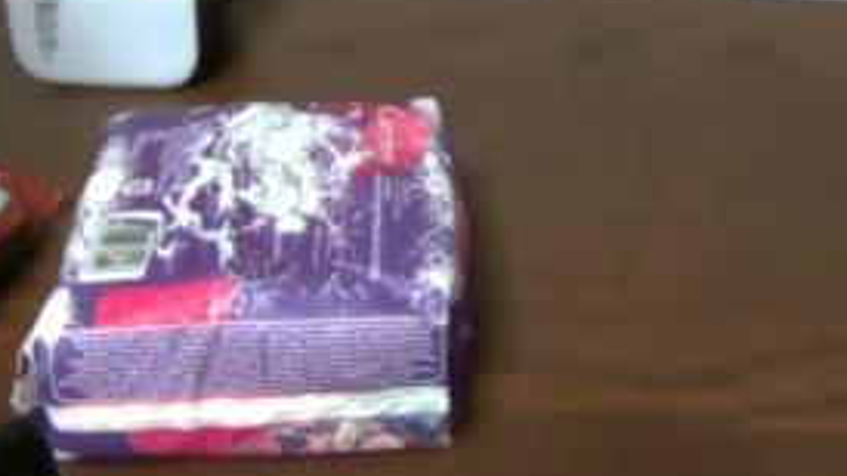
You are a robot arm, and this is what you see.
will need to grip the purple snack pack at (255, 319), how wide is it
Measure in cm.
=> 11 centimeters
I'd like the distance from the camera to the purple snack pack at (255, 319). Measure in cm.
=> 27 centimeters
